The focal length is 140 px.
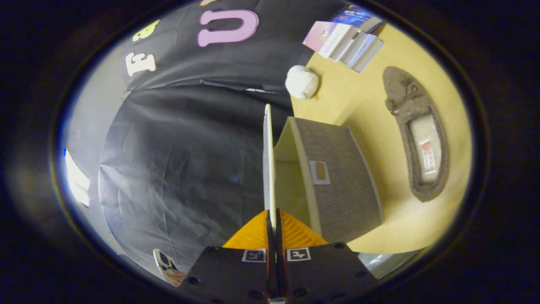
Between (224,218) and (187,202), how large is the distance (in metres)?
0.182

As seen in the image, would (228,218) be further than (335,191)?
Yes

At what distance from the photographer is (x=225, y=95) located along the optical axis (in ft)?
2.362

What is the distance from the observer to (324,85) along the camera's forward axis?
1.336 feet

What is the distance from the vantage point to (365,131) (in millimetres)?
260

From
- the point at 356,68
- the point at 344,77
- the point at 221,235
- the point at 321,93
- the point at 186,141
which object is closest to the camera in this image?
the point at 356,68

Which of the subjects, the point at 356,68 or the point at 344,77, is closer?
the point at 356,68

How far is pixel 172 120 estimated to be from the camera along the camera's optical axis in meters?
0.575

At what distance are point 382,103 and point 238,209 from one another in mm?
640

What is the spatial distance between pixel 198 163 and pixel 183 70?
0.699m

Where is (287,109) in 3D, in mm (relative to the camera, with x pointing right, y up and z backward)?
(89, 345, -820)

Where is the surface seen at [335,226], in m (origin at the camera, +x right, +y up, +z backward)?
(0.082, -0.105, -0.150)

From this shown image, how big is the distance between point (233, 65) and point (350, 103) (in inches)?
26.92

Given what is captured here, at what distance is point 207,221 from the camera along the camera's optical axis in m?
0.483

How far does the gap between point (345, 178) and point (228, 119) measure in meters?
0.651

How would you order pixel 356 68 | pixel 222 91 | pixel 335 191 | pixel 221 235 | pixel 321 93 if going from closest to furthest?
pixel 335 191 < pixel 356 68 < pixel 321 93 < pixel 221 235 < pixel 222 91

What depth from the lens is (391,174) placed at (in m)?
0.189

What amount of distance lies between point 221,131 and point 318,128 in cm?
51.7

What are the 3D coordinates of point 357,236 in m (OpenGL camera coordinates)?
(0.129, -0.138, -0.147)

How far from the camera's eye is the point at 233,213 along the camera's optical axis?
0.531 metres

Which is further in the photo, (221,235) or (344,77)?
(221,235)

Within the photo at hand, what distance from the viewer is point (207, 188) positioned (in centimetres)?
53.5

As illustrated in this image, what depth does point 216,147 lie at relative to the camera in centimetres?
60.6
